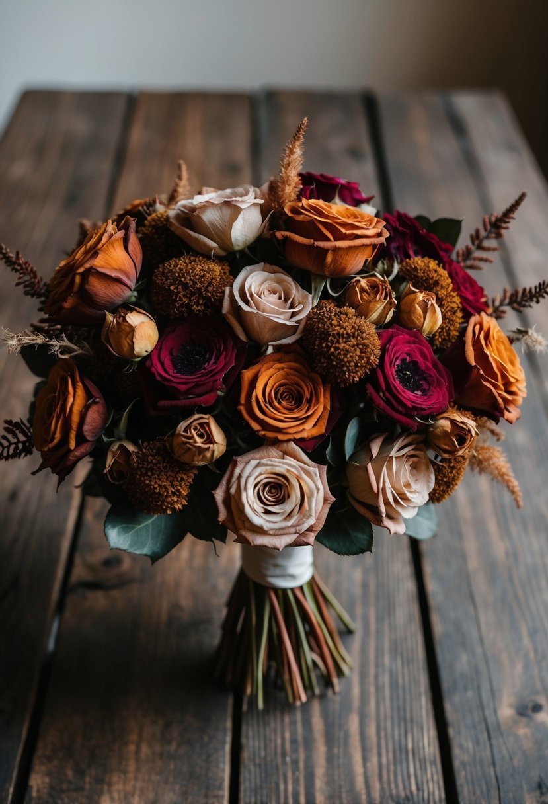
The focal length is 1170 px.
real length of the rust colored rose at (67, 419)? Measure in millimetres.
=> 67 mm
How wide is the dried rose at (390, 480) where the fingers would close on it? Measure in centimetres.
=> 5.4 cm
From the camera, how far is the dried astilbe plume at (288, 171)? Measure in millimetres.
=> 678 mm
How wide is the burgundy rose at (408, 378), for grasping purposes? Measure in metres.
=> 0.057 m
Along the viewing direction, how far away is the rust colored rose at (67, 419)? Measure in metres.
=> 0.645 m
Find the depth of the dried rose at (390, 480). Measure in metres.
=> 0.649 m
